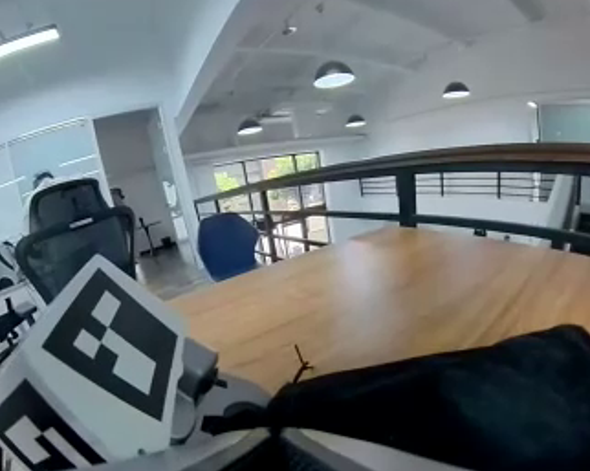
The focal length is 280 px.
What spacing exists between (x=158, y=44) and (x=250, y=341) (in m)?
4.258

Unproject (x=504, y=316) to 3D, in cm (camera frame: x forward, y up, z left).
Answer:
(32.4, -9.9, -29.3)

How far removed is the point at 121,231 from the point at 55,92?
10.595ft

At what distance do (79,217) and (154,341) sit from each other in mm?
1113

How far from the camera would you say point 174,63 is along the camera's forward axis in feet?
10.109

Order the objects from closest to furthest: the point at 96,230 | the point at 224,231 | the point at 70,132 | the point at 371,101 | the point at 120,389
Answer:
the point at 120,389, the point at 96,230, the point at 224,231, the point at 70,132, the point at 371,101

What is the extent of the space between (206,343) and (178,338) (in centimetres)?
29.3

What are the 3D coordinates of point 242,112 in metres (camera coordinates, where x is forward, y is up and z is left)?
(6.027, 2.751, 1.119)

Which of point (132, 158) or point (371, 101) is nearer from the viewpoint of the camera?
point (132, 158)

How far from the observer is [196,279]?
3.596 m

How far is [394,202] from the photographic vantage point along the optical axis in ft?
22.385

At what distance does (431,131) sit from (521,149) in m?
6.240

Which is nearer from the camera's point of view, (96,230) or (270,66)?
(96,230)

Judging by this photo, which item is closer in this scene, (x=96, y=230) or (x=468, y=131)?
(x=96, y=230)

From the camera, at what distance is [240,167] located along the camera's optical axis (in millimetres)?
6398

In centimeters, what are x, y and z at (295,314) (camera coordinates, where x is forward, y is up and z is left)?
(43.5, -12.7, -0.2)

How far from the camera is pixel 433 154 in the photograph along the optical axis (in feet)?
2.943

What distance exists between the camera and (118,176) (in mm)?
4755

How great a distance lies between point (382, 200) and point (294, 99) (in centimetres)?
323.1

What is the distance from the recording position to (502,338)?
28.1 centimetres

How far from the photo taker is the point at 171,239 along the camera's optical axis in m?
5.553

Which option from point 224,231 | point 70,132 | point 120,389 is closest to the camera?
point 120,389

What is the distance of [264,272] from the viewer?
2.229 ft
